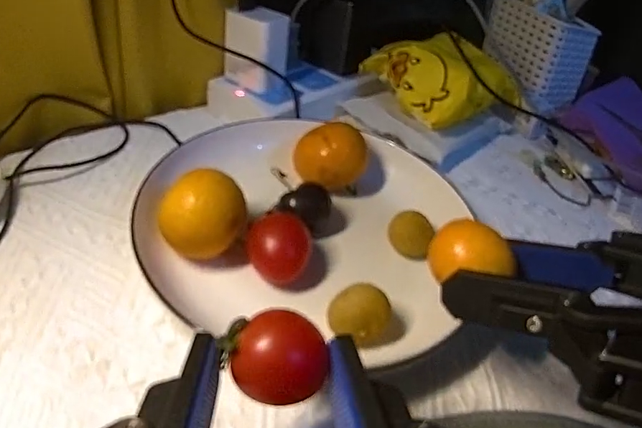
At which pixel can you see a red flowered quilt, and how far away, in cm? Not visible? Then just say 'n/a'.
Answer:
n/a
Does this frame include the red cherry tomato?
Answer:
Yes.
